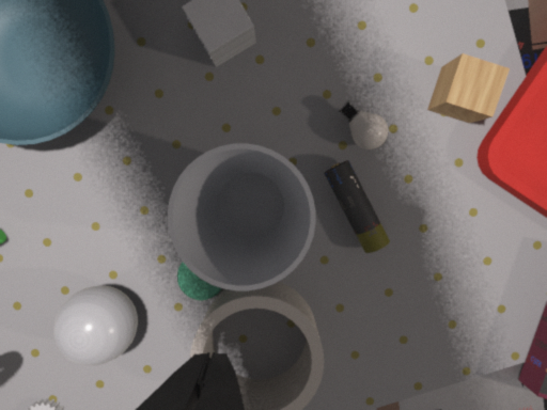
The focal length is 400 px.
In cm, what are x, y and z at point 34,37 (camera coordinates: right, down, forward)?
(-18.1, -12.7, 30.3)

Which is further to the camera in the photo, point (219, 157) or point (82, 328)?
point (82, 328)

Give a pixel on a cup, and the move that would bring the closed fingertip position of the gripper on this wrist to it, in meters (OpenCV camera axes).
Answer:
(241,217), offset (-0.006, -0.038, 0.190)

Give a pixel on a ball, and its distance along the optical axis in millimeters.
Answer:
[95,326], 269 millimeters

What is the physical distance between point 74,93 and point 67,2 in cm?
6.5

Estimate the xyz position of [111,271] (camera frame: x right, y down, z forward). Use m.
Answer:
(-0.130, 0.054, 0.321)

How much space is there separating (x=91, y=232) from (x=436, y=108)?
11.16 inches

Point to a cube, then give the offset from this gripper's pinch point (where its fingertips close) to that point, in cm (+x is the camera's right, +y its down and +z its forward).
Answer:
[221, 27], offset (-1.6, -16.8, 14.9)

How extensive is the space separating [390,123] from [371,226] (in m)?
0.083

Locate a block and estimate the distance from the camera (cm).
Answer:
[468,89], 27.6 cm

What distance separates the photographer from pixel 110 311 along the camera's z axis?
277mm

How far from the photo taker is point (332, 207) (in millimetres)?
316

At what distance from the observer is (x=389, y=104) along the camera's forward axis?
1.018ft

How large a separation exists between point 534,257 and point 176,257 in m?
0.286

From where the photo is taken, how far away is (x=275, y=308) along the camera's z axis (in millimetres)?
273

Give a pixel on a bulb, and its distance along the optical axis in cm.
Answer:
(365, 127), 28.7 cm

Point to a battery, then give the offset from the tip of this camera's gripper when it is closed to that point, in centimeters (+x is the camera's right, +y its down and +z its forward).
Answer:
(357, 207), offset (8.1, -4.6, 17.3)

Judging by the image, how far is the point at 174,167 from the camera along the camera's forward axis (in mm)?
314

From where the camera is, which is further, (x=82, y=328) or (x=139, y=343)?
(x=139, y=343)

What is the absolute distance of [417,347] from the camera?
32.5 cm

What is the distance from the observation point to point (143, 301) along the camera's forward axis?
322mm

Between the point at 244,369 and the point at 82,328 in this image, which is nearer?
the point at 82,328

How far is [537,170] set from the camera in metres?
0.311
